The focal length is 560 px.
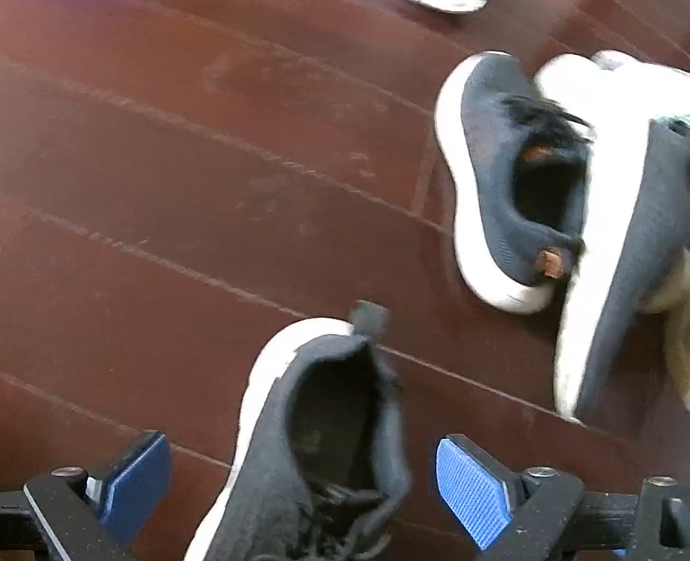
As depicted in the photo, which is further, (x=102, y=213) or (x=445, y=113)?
(x=445, y=113)

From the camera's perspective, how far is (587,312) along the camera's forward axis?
0.37 meters

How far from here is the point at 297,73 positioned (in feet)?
1.54

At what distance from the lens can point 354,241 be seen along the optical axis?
42.8 centimetres

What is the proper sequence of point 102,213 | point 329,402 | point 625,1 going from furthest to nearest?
point 625,1, point 102,213, point 329,402

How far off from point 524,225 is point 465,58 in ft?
0.84

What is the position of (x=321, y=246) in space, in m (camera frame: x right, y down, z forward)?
(-0.017, -0.025, 0.417)

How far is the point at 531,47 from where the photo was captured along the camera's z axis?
1.956 ft

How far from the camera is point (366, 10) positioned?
52.8cm

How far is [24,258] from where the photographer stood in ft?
1.12

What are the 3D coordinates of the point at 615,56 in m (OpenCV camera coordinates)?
(0.318, -0.266, 0.563)

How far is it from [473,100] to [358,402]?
0.31 m

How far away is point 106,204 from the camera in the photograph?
0.38 metres

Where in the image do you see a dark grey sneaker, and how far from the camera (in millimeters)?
(511, 173), 402 millimeters

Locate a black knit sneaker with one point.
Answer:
[309, 473]

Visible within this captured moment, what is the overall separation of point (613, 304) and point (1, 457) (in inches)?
16.89

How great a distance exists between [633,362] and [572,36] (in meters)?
0.43

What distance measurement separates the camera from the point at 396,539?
357 mm

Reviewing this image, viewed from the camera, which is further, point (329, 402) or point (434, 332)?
point (434, 332)
